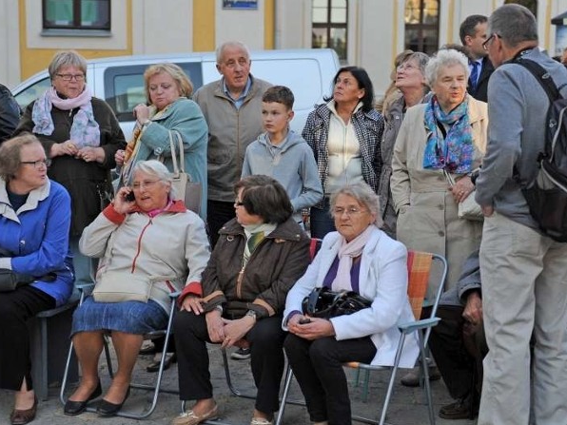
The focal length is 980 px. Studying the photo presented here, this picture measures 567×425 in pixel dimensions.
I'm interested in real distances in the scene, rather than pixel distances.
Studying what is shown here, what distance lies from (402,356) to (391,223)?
4.45 ft

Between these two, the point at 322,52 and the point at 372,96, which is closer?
the point at 372,96

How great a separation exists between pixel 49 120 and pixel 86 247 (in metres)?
1.07

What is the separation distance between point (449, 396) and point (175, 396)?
158 cm

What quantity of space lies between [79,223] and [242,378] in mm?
1439

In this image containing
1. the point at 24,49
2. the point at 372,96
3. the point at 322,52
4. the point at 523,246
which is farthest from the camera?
the point at 24,49

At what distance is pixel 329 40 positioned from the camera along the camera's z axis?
26175mm

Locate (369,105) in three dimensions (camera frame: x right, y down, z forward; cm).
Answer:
(56, -70, 643)

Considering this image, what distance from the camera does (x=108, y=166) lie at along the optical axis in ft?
20.9

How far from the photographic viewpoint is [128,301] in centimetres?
536

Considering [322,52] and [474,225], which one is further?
[322,52]

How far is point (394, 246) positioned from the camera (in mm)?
4853

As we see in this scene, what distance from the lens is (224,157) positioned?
6.75 meters

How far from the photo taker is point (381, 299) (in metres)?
4.76

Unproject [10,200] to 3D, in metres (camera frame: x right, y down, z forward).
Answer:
(-1.57, -0.07, 5.57)

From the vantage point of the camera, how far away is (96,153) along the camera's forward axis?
20.4 feet

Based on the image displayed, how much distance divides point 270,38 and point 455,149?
14.7 metres

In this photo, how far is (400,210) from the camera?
5677mm

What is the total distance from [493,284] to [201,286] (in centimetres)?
163

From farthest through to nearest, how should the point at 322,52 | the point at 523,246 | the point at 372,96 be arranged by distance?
the point at 322,52 > the point at 372,96 > the point at 523,246

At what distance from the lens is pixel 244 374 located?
6.16 m

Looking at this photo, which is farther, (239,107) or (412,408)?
(239,107)

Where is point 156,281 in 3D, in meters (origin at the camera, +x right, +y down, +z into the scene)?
(-0.72, 0.39, 5.49)
